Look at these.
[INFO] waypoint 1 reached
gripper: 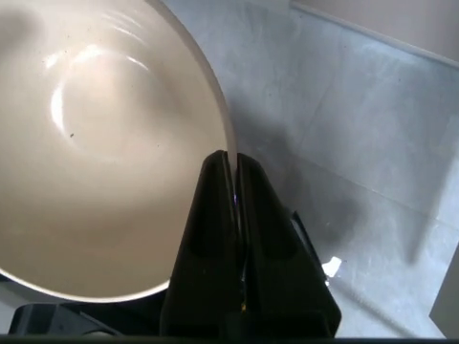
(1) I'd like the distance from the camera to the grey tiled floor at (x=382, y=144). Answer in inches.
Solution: 26.1 inches.
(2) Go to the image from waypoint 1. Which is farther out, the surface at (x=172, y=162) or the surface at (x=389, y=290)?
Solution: The surface at (x=389, y=290).
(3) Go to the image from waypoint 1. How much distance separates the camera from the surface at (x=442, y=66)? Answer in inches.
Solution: 24.6 inches.
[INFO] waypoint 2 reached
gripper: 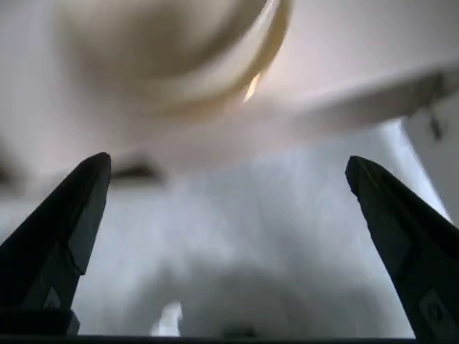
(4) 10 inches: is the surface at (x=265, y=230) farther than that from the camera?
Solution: Yes.
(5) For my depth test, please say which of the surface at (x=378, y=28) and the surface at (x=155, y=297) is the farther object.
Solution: The surface at (x=155, y=297).
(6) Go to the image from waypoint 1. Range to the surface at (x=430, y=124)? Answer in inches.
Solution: 25.4 inches.
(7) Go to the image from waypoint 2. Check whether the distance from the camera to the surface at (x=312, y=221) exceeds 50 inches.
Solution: No.
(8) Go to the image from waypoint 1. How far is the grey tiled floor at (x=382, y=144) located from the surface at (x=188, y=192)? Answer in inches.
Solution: 23.8 inches.
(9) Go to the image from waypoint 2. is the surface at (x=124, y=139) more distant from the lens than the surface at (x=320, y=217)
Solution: No.
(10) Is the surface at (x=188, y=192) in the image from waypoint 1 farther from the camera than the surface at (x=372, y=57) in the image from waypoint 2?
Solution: No.
